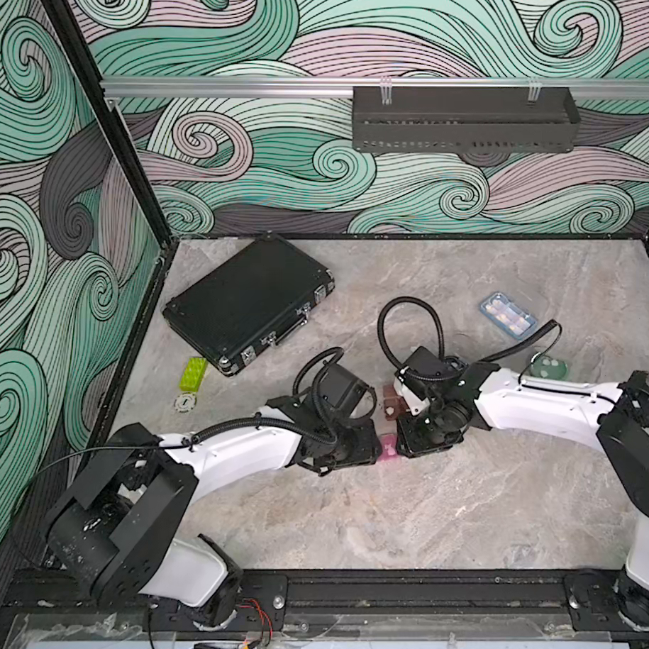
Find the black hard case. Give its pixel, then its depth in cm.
(234, 313), 104.8 cm
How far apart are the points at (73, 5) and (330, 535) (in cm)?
97.6
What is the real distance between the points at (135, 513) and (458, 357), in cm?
67.2
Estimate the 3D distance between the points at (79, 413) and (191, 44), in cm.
70.3
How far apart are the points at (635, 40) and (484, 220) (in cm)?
48.3
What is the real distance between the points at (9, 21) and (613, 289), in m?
1.200
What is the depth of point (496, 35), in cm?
91.6
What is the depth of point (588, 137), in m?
1.070
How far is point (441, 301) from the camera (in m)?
1.118
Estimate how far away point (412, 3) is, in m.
0.870
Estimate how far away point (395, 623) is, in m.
0.735
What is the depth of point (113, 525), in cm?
44.8
